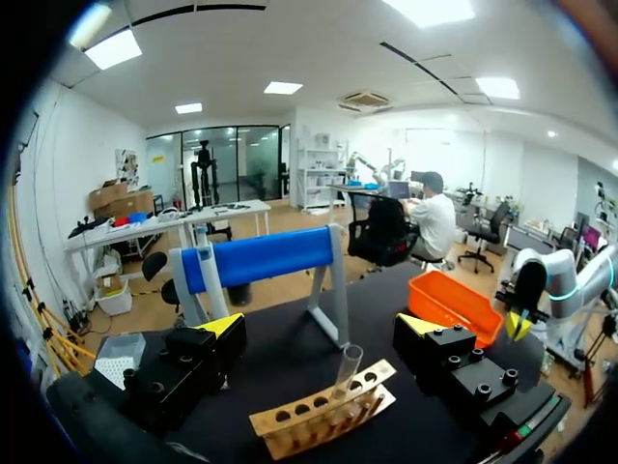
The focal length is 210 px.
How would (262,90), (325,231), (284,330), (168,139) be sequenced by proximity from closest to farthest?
(325,231), (284,330), (262,90), (168,139)

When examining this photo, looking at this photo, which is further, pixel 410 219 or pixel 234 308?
pixel 410 219

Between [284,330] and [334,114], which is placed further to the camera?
[334,114]

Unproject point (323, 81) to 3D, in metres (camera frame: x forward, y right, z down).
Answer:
(2.671, 0.065, -2.688)

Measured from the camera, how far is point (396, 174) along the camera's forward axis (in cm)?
330.7

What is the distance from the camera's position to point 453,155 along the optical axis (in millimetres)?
4136

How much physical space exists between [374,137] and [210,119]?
4.63m

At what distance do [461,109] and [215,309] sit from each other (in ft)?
14.39

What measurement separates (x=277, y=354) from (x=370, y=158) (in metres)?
5.77

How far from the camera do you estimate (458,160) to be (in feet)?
13.31

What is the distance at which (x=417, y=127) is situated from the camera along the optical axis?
474.5 centimetres

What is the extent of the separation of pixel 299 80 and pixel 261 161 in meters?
3.13

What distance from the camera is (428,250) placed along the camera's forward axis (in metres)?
1.68

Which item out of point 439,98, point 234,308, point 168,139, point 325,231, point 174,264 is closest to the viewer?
point 174,264

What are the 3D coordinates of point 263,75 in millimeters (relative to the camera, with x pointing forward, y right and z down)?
(2332, -873, -2592)

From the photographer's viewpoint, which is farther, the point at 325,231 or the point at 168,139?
the point at 168,139

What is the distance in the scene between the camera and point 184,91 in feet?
7.35

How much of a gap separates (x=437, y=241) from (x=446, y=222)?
0.604 ft

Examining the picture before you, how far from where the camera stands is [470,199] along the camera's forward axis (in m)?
1.88

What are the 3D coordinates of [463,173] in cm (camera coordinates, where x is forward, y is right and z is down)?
(400.0, 363.0, -171.8)

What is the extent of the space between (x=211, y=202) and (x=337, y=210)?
9.469 ft

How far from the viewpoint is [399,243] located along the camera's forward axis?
4.676 feet

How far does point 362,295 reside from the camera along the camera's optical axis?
0.62m
